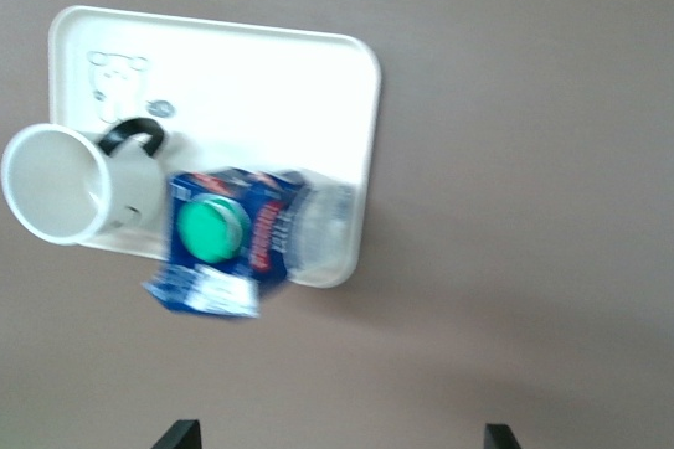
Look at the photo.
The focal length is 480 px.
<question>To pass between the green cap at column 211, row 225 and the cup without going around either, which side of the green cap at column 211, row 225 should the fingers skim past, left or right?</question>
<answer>Left.</answer>
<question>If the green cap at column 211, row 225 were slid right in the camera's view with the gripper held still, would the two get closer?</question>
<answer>Yes.</answer>
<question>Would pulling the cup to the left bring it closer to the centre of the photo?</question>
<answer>No.</answer>
